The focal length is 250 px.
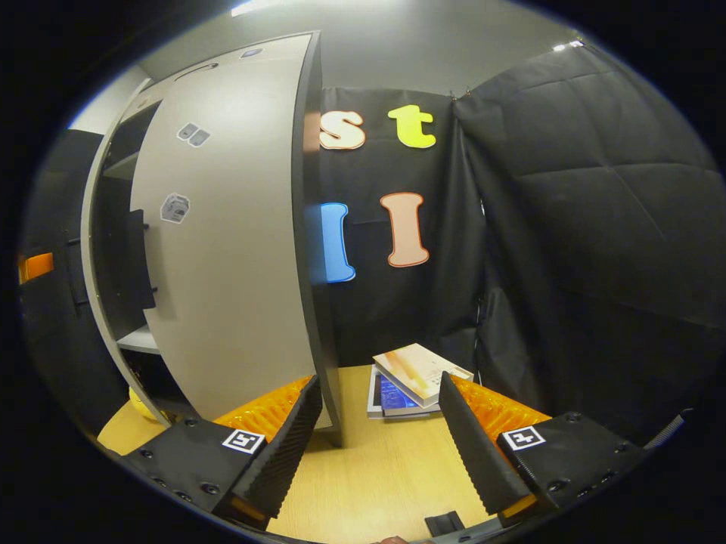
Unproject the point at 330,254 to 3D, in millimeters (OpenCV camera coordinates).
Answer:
(-98, -61, 727)

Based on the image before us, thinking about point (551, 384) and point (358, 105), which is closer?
point (551, 384)

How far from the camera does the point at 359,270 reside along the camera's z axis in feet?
2.625

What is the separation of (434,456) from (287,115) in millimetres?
744

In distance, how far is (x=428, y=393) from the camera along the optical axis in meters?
0.466

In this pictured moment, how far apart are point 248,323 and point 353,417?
1.414 feet

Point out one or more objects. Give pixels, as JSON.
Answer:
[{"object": "white shelf", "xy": [139, 340]}, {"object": "wooden table", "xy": [377, 483]}]

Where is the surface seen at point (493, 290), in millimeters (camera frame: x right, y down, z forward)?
(485, 77, 806)

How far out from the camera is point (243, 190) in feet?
0.879

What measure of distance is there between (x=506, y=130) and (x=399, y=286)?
0.753 m

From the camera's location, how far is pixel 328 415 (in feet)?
1.192

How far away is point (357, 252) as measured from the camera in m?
0.795

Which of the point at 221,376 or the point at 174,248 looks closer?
the point at 174,248

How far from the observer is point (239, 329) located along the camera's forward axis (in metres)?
0.296

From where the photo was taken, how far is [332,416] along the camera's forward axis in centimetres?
36.5

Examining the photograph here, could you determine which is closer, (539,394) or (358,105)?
(539,394)

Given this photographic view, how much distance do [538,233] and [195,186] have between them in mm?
791

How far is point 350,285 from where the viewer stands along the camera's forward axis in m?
0.794
